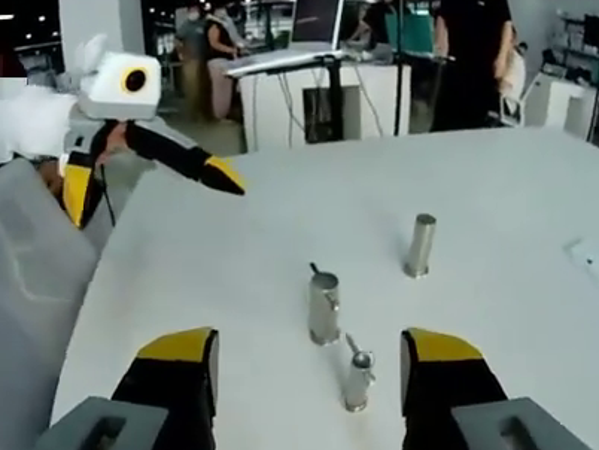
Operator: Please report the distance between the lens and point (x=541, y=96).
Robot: 2.310 m
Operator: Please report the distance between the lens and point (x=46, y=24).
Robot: 3.285 m
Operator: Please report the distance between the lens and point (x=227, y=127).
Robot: 3.428 m
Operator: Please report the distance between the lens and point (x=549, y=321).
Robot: 0.225 m
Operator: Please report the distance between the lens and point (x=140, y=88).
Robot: 0.244 m
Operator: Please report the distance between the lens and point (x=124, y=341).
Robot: 0.244 m
